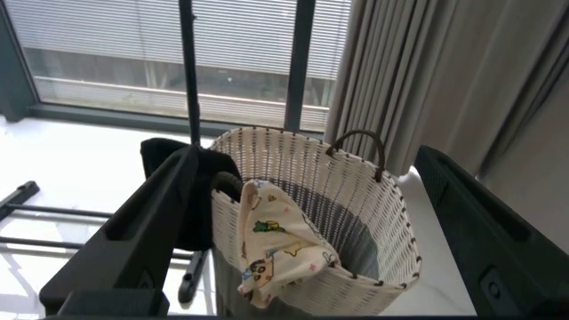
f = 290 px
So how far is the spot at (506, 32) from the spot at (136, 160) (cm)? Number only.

164.5

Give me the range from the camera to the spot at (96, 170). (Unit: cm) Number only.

116.7

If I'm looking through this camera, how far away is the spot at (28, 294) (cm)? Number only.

74.2

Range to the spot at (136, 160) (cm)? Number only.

124.5

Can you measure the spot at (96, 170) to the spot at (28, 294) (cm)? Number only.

53.4

